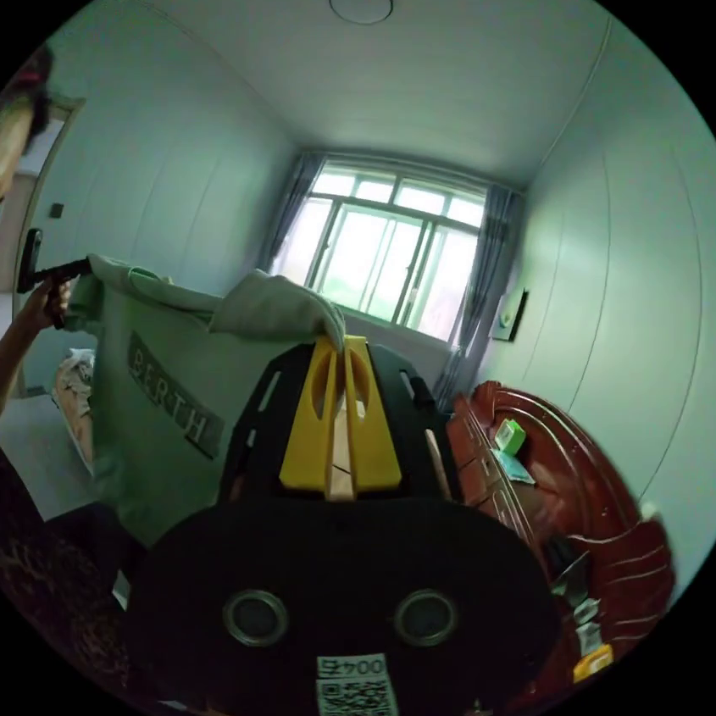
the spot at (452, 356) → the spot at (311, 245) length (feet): 7.0
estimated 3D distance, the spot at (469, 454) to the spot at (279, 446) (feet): 4.5
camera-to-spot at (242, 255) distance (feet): 8.0
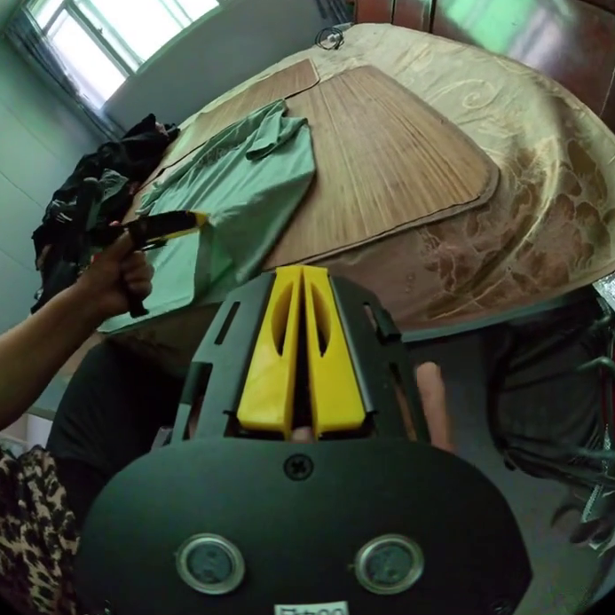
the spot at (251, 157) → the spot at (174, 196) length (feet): 1.0
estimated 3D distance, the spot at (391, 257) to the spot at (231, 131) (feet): 2.1
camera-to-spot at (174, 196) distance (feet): 2.0
